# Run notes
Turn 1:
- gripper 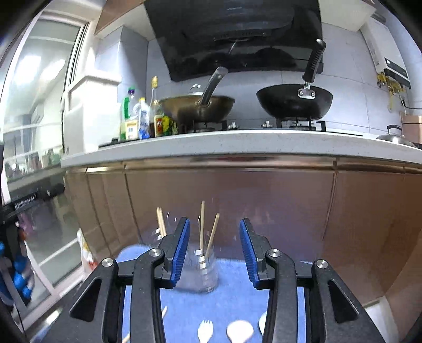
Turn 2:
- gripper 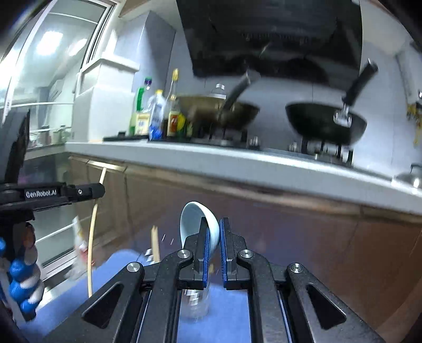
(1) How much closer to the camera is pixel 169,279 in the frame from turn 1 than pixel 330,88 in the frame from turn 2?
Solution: 50.9 centimeters
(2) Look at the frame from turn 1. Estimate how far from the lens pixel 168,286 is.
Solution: 6.3 centimeters
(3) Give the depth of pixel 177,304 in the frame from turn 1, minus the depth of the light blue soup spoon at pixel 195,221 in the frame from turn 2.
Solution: 12.8 centimeters
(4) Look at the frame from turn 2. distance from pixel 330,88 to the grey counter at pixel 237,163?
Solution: 76.8 centimeters
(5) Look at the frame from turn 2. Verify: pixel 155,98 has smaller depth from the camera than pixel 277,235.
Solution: no
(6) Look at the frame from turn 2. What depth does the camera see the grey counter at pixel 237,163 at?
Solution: 26.3 centimeters
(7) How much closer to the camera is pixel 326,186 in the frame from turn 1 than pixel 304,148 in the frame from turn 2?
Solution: 18.9 centimeters
